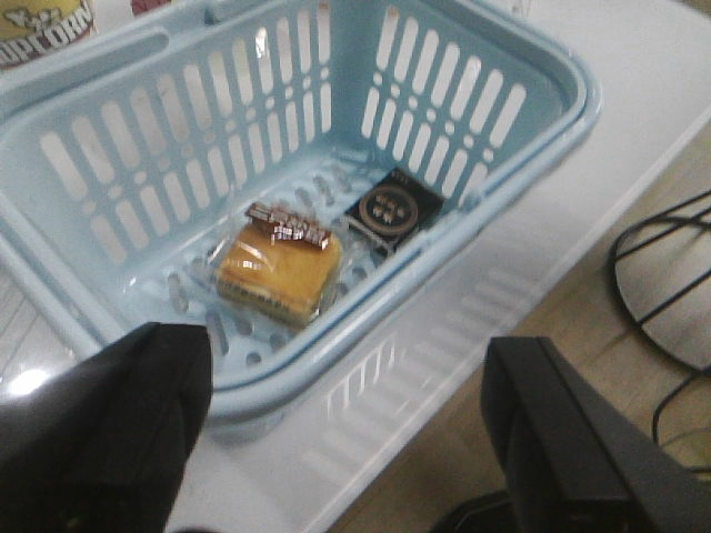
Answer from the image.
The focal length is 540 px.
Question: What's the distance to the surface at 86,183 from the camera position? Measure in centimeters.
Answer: 34.9 cm.

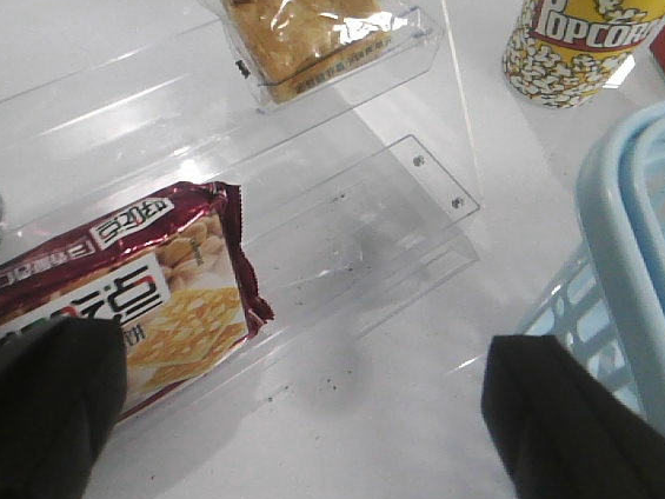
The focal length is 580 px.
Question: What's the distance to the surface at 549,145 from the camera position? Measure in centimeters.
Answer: 48.9 cm.

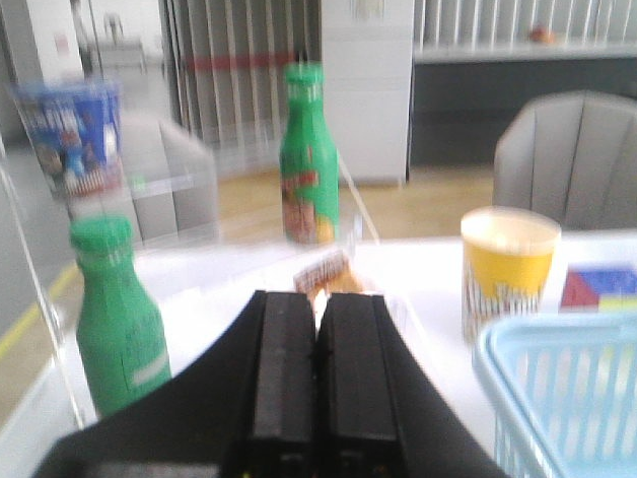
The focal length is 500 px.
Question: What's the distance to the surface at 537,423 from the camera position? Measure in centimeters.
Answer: 34.1 cm.

